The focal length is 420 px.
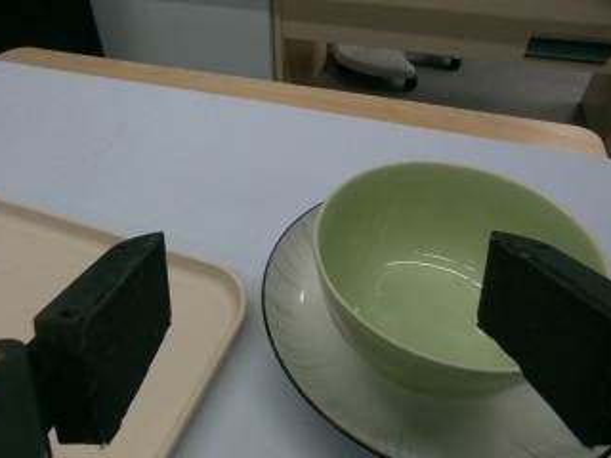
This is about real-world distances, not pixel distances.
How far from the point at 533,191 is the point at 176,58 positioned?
1.61 metres

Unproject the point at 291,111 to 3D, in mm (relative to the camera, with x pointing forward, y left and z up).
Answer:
(417, 15, 118)

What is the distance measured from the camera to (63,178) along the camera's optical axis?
0.33 m

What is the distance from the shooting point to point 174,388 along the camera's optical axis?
19.9cm

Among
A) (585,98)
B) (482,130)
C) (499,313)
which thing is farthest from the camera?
(585,98)

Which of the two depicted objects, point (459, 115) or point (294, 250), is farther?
point (459, 115)

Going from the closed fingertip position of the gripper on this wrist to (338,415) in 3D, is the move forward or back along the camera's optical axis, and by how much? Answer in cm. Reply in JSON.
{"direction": "forward", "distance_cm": 6.1}

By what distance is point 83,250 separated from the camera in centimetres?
26.7

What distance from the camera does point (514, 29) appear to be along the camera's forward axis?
1.20 metres

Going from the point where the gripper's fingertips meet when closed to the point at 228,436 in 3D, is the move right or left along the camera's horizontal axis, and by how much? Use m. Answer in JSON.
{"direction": "left", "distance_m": 0.039}

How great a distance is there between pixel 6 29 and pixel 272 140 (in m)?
1.11

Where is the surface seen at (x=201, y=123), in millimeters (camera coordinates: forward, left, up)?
(399, 102, 103)

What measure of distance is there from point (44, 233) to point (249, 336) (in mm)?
169

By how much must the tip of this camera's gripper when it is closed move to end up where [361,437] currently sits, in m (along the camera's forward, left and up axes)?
(0.050, -0.018, -0.075)

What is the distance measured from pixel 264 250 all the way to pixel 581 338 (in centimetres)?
21.1

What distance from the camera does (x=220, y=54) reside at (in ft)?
4.92

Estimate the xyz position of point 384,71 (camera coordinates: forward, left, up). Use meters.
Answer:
(1.767, -0.333, 0.667)

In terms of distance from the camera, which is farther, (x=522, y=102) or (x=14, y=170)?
(x=522, y=102)

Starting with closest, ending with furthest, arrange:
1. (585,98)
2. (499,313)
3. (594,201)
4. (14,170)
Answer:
1. (499,313)
2. (594,201)
3. (14,170)
4. (585,98)

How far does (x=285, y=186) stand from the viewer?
1.065ft

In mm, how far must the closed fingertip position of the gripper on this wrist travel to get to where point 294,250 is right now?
125

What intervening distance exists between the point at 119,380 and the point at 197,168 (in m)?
0.29

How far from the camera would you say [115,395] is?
7.0 cm

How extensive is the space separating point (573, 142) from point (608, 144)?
1.15 m

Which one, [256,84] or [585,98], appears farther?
[585,98]

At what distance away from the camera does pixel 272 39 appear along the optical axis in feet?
4.66

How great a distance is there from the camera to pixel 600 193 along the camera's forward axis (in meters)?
0.32
